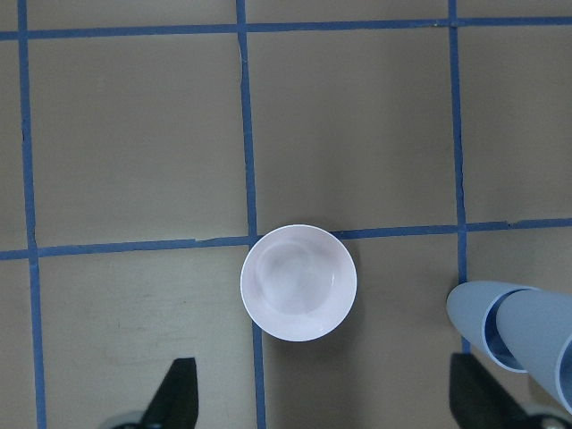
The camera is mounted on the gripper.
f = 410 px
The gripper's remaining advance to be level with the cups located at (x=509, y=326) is 0.193 meters.
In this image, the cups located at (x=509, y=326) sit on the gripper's right.
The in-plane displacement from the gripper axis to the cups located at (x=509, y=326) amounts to 0.177 meters to the right and 0.060 meters down.
